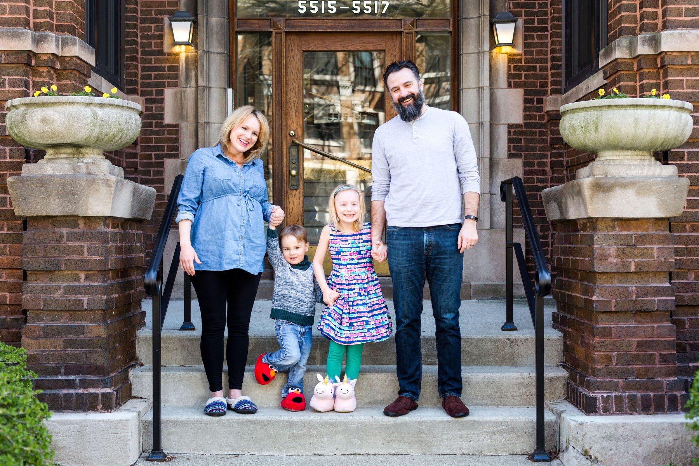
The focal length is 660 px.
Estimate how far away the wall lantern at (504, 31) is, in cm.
594.9
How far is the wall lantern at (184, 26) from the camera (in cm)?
589.8
